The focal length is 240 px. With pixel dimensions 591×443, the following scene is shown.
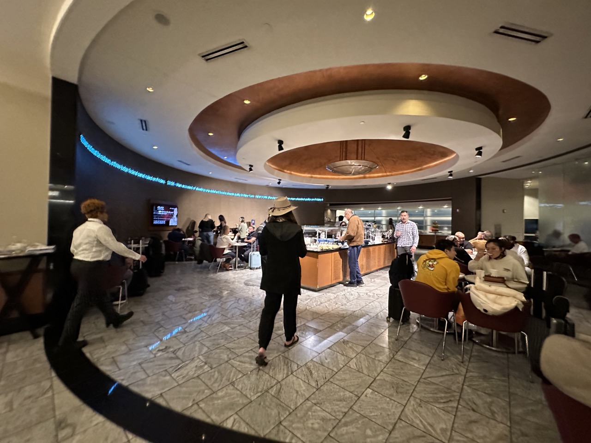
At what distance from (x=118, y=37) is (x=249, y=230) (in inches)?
265

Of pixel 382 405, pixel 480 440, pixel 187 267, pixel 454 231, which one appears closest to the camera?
pixel 480 440

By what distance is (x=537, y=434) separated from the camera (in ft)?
5.74

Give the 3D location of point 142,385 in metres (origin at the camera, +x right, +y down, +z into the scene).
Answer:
(-1.40, 1.51, 2.21)

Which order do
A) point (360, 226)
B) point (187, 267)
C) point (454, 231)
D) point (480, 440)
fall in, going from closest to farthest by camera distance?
point (480, 440)
point (360, 226)
point (187, 267)
point (454, 231)

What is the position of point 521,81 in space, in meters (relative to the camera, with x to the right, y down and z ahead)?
(3.45, -2.13, 3.67)

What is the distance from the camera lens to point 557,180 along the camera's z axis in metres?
7.33

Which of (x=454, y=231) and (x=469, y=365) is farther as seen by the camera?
(x=454, y=231)

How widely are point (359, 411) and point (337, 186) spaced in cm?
1090

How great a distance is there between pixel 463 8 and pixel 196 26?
267 cm

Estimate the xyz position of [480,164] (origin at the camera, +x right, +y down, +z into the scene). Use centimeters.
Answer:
(611, -190, 795)

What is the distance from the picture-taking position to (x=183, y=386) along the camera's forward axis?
86.7 inches

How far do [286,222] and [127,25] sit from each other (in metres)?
2.72

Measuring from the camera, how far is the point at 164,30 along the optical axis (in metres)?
2.64

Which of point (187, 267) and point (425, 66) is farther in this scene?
point (187, 267)

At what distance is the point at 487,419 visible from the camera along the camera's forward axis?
1883 mm

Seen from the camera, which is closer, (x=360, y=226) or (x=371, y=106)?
(x=371, y=106)

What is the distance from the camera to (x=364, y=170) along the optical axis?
23.3 feet

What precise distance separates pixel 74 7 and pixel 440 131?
5.54 metres

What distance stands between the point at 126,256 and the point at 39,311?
175 centimetres

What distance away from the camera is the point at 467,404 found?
204cm

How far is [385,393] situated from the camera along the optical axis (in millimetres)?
2156

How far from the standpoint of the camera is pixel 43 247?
129 inches
